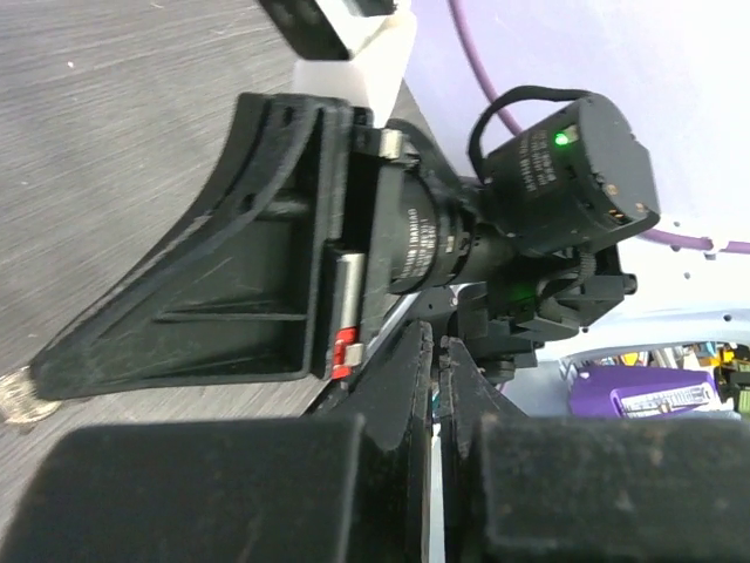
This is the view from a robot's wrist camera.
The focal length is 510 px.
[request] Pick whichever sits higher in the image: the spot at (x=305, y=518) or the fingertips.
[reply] the fingertips
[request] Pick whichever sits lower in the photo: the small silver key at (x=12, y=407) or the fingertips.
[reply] the small silver key at (x=12, y=407)
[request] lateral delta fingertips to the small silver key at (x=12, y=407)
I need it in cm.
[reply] left: 12.3
